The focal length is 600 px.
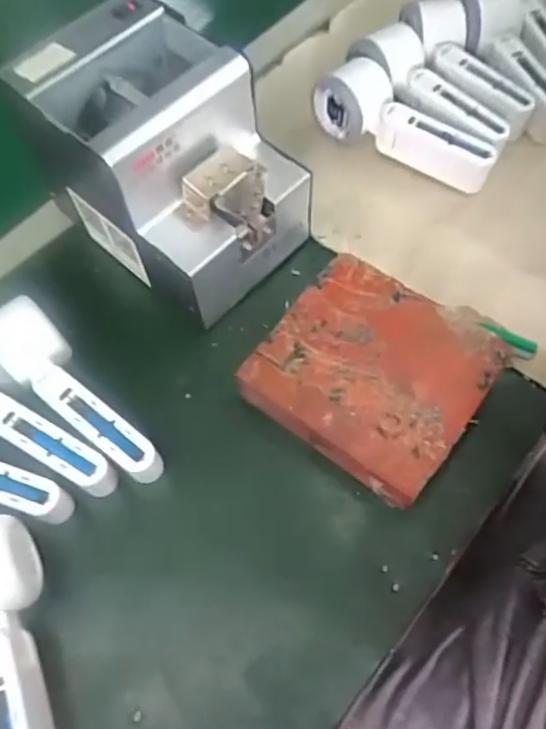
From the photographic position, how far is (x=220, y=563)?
15.34 inches

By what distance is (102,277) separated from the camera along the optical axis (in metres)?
0.493

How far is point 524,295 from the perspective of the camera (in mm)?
463

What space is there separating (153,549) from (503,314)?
308 millimetres

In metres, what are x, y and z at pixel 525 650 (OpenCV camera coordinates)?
(0.192, 0.218, 0.458)

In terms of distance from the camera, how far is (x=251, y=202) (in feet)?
1.373

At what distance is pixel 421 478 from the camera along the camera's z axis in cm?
36.9

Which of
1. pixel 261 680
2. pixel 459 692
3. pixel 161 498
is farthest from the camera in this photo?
pixel 459 692

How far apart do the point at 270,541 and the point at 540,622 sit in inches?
8.99

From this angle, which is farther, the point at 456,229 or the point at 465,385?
the point at 456,229

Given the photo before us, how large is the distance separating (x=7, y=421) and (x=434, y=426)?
278 mm

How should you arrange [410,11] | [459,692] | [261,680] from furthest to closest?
[410,11]
[459,692]
[261,680]

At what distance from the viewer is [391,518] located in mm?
398

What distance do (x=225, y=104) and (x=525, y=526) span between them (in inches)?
16.96

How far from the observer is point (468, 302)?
1.530 ft

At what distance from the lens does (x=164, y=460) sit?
42.3 cm

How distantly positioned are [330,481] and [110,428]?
5.96 inches

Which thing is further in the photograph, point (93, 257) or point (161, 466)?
point (93, 257)

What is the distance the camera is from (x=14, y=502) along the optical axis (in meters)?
0.379

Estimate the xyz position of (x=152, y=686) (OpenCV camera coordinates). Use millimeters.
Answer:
(-72, 192, 362)

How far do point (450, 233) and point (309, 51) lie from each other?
267 mm

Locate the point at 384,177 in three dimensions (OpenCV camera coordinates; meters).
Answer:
(0.098, -0.164, 0.526)

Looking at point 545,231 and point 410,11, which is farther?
point 410,11
